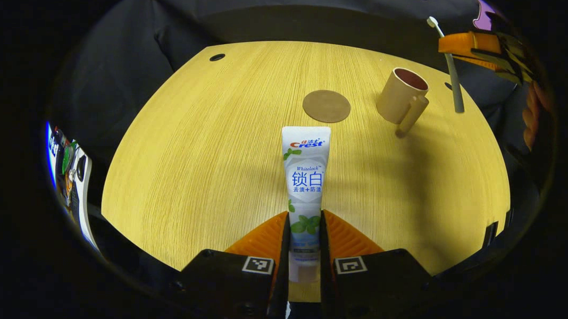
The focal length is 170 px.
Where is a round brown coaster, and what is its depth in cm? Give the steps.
Pixel: (324, 102)
Edges: (303, 102), (350, 110)
Span in pixels = √((350 − 303)² + (110 − 102)²) = 48 px
Actual span ≈ 9.0 cm
Distance from the camera = focal length × actual span / span in pixels = 170 × 9.0 / 48 = 31.9 cm
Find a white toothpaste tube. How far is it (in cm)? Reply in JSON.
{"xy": [306, 141], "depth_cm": 12.4}
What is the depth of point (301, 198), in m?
0.119
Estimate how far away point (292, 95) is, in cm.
32.0
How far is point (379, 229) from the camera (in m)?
0.191
